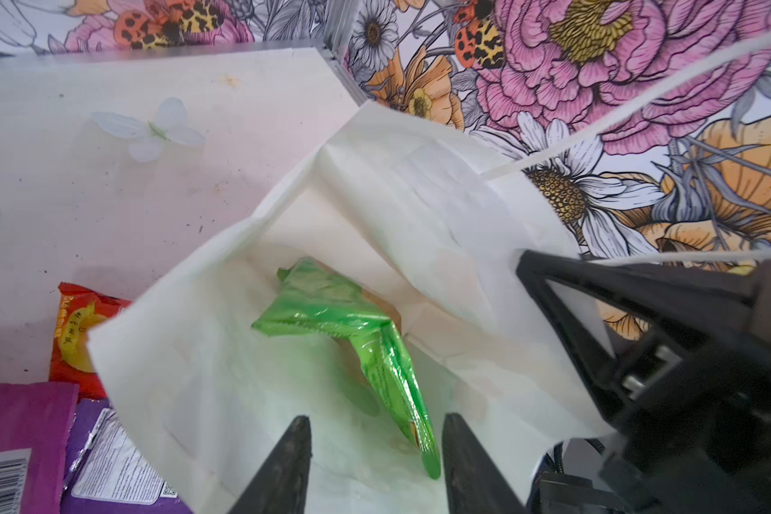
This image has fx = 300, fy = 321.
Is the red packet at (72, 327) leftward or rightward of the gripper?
Left

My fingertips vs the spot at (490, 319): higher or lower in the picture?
Lower

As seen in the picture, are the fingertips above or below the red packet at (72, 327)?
Below

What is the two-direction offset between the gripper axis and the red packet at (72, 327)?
27.7 centimetres left and 8.5 centimetres down

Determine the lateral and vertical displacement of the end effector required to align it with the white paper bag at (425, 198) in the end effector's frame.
2.6 centimetres right and 4.0 centimetres up

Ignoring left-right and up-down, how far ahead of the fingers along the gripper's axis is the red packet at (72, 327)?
Approx. 15.8 centimetres

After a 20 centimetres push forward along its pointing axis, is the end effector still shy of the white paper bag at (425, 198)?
No

